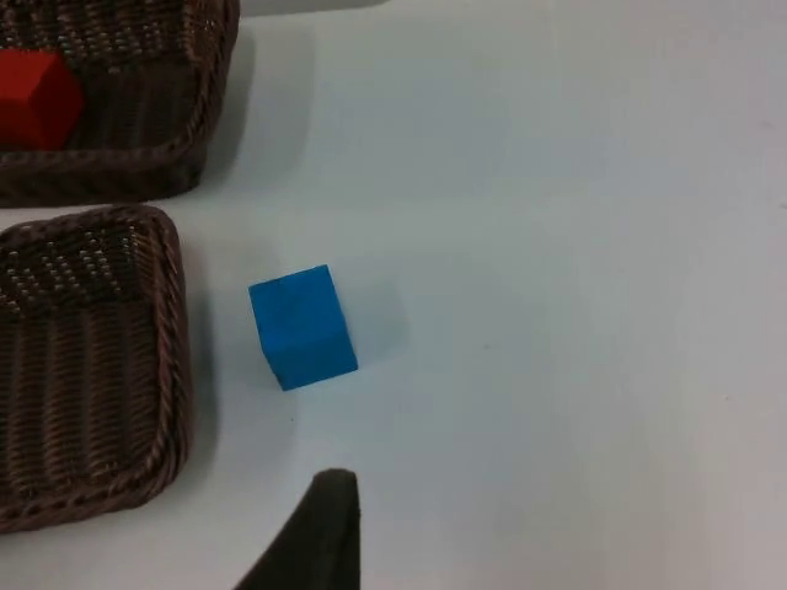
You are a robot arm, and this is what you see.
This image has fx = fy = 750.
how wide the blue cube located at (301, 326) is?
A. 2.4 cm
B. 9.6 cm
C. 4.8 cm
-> C
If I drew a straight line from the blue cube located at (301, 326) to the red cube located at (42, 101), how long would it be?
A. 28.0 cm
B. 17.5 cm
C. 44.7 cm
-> A
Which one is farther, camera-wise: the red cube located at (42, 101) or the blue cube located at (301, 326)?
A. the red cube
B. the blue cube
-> A
